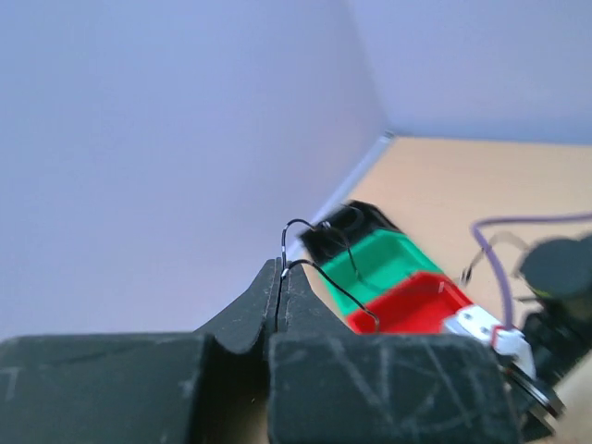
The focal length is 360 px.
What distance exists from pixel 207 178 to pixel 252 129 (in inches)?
5.36

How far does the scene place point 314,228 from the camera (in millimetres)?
766

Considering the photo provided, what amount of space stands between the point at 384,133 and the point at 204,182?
57.2 cm

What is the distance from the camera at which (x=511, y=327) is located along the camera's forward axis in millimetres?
306

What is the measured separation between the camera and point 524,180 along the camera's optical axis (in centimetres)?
69.6

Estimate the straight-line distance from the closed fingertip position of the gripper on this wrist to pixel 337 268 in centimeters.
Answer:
52.7

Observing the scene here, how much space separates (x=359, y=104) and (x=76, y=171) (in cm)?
67.0

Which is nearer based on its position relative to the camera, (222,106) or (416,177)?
(222,106)

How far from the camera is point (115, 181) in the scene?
1.885 feet

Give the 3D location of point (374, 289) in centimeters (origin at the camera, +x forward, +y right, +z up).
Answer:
(67.3, 14.0, -11.7)

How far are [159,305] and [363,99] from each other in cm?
69.5

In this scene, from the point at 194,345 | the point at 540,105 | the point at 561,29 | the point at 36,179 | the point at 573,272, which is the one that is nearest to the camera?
the point at 194,345

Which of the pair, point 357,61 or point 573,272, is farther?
point 357,61

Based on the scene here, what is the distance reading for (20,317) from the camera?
1.730 feet

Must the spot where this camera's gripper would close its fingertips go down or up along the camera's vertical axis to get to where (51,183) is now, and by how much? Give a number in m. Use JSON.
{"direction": "up", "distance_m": 0.079}

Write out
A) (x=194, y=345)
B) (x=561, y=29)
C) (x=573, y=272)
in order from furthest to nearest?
(x=561, y=29)
(x=573, y=272)
(x=194, y=345)

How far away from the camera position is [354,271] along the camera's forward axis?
681mm

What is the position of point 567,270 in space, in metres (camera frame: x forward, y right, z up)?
(0.301, 0.226, -0.036)

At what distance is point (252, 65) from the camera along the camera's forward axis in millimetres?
695

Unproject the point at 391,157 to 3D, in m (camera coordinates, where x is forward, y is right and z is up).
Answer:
(0.932, 0.240, 0.179)

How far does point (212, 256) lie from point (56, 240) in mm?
272

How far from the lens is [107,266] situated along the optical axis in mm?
596

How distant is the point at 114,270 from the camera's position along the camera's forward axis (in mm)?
604

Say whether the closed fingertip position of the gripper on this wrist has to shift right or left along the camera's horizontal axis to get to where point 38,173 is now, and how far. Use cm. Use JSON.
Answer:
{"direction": "left", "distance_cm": 36.0}

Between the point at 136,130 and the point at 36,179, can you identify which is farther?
the point at 136,130

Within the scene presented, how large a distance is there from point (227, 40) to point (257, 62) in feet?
0.242

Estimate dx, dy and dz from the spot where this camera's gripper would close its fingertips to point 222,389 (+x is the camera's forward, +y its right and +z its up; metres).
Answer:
(-0.104, -0.004, -0.004)
